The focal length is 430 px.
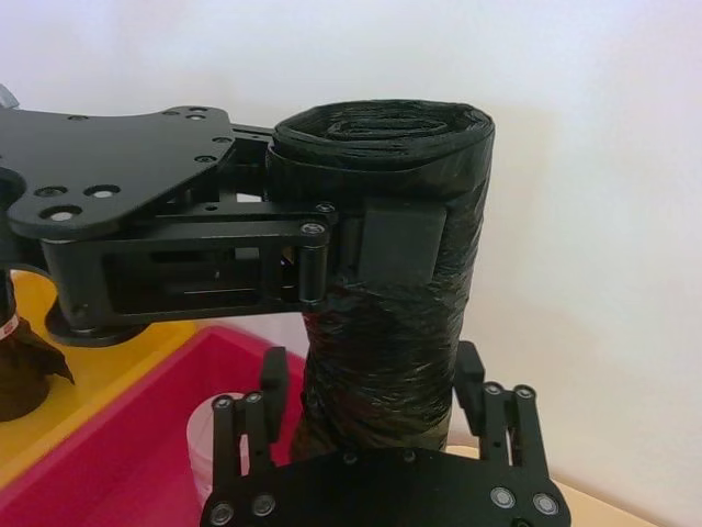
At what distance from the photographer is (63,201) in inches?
3.01

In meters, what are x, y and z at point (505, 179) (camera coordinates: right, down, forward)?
(0.077, -0.042, 0.216)

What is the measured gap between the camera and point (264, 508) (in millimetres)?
96

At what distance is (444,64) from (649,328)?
16.8 cm

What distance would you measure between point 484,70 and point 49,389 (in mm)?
404

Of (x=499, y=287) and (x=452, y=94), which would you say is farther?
(x=499, y=287)

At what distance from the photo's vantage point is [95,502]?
285mm

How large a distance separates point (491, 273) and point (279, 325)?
0.577 feet

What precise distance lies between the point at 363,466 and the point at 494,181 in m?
0.16

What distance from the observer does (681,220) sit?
7.41 inches

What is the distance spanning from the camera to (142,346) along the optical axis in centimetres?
39.0

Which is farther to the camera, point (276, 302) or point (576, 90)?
point (576, 90)

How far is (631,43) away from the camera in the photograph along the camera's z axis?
0.544 feet

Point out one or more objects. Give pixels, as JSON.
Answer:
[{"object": "bag", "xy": [384, 287]}]

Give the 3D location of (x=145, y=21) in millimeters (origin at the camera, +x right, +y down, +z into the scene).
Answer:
(-134, -156, 276)

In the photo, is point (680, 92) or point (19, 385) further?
point (19, 385)

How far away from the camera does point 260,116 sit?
26.9 cm

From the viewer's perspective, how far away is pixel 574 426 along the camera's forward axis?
267mm
